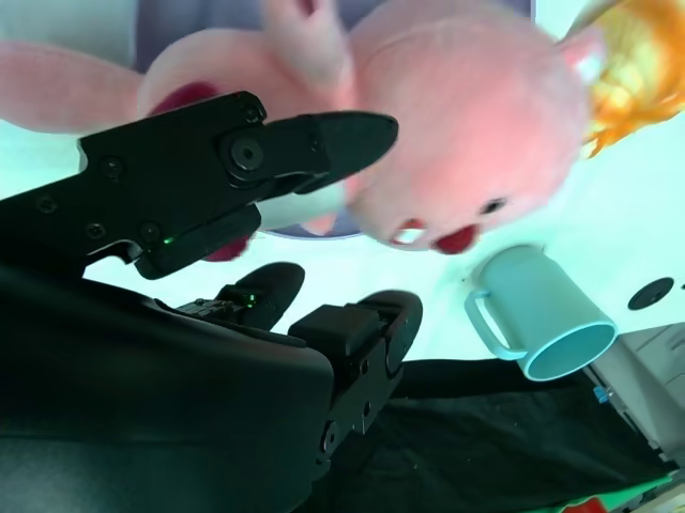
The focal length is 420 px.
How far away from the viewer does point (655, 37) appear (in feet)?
0.717

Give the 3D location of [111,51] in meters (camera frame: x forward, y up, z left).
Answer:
(0.201, 0.100, 0.112)

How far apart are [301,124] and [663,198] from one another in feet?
1.364

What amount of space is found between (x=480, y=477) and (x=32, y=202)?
2.629 feet

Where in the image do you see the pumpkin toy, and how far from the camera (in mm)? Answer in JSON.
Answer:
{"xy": [632, 63], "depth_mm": 225}

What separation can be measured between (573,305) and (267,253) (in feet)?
0.757

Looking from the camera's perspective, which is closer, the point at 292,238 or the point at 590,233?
the point at 292,238

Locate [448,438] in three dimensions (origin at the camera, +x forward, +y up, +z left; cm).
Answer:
(73.4, -31.3, -18.1)

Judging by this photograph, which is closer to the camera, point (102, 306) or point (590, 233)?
point (102, 306)

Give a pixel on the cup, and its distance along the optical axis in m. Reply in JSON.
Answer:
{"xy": [546, 314], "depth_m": 0.317}

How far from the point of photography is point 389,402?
0.739 m

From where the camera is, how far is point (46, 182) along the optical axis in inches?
9.23

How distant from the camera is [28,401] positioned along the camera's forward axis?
0.167 ft

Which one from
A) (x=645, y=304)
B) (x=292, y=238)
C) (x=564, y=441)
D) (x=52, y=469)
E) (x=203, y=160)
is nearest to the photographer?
(x=52, y=469)

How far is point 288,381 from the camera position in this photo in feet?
0.254

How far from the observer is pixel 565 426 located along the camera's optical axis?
80.0 centimetres

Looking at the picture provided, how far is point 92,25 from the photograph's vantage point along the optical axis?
7.54 inches

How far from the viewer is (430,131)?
0.127 metres

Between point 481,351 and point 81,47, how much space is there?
1.479 feet
